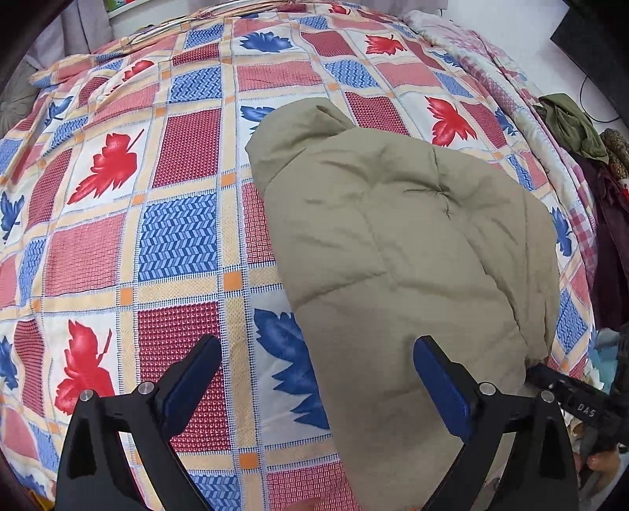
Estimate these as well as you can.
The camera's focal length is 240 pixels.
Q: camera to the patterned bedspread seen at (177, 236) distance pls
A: 23cm.
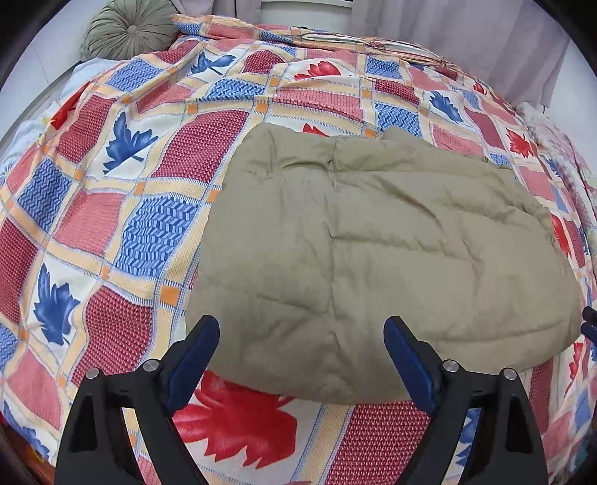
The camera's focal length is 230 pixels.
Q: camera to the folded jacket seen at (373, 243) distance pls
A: 17cm.
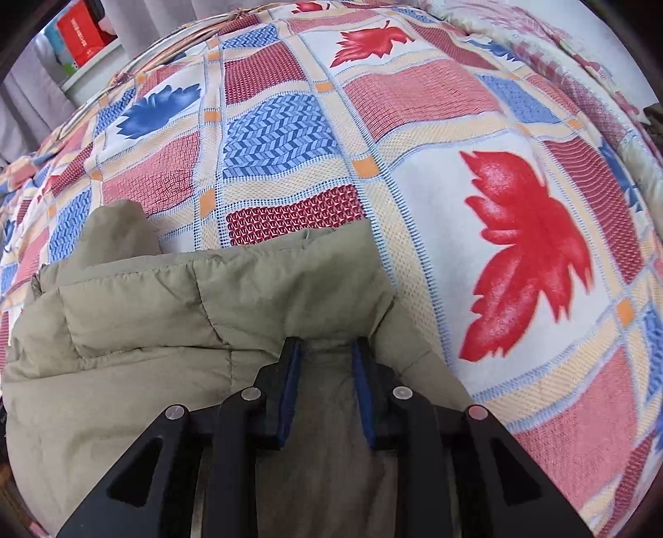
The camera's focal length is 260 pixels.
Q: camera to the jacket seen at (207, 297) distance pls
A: 10cm.
